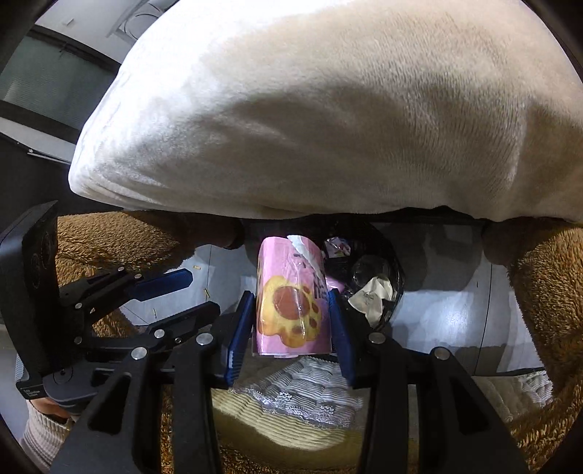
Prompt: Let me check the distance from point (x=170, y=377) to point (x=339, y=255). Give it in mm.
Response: Around 439 millimeters

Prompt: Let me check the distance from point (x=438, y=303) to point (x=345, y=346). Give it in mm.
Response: Around 446 millimeters

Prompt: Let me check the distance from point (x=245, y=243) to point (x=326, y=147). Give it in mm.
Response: Around 555 millimeters

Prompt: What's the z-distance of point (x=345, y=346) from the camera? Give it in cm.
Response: Around 7.8 centimeters

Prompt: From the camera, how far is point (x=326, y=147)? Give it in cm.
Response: Around 10.7 centimeters

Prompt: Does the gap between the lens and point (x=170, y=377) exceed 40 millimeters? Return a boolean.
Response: True

